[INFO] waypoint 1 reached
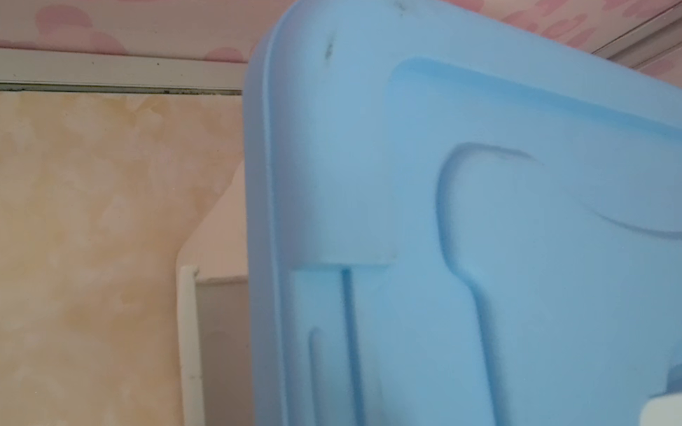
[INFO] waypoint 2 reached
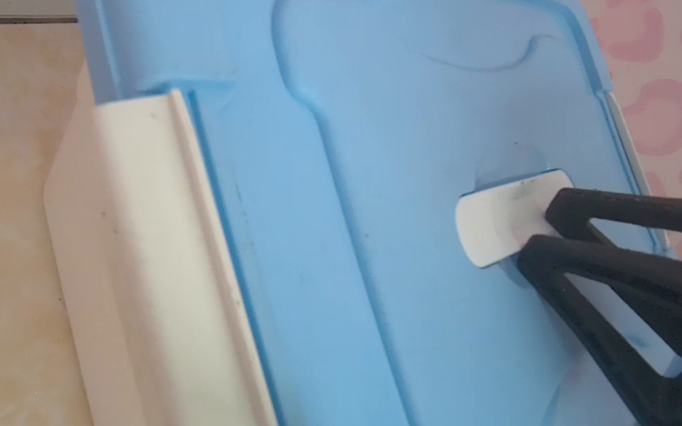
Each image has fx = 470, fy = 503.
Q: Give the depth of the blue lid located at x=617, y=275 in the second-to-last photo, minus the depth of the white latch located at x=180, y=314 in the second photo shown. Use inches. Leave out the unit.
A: 3.8
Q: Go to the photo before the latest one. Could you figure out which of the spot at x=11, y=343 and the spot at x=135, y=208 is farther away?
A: spot at x=135, y=208
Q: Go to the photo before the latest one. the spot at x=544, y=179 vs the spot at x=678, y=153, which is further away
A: spot at x=678, y=153
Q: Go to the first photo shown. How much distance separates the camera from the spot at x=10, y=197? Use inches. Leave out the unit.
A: 8.5
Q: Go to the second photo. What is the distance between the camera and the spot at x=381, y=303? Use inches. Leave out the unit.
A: 5.0
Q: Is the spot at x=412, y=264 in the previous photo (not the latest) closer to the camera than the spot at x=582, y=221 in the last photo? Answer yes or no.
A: yes
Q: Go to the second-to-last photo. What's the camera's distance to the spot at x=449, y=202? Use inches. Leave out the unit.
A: 5.2
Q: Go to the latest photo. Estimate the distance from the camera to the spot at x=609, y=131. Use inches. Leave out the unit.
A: 12.1
